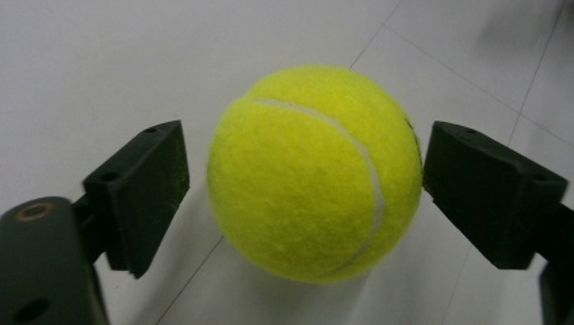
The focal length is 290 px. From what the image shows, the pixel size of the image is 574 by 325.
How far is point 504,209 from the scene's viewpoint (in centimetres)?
6.9

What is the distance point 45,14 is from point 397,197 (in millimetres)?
168

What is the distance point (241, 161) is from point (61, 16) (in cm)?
13.1

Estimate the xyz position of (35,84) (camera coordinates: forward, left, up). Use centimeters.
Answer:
(12.0, 10.3, 3.2)

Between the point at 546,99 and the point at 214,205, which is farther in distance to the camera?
the point at 546,99

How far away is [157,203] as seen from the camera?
7.9 centimetres

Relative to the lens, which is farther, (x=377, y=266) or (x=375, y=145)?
(x=377, y=266)

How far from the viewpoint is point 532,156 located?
6.09 inches

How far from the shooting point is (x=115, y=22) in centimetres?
13.9

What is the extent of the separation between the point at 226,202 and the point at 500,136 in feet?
0.510

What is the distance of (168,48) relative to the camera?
13.9cm

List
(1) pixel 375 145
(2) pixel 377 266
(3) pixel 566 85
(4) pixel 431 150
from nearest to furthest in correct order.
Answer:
(1) pixel 375 145, (4) pixel 431 150, (2) pixel 377 266, (3) pixel 566 85

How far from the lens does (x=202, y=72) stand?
0.449ft

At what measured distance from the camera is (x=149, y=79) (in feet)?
0.429

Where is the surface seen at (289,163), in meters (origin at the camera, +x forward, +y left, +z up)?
(0.066, -0.001, 0.000)

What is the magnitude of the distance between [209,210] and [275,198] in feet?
0.189

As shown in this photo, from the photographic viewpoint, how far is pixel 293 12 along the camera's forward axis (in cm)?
16.1

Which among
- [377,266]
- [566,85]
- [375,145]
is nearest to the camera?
[375,145]

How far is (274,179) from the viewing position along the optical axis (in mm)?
67

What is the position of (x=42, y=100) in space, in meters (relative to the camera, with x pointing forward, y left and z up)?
(0.118, 0.099, 0.025)

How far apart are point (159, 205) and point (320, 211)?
0.144ft

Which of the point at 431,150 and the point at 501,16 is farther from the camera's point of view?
the point at 501,16

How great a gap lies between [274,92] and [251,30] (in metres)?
0.095
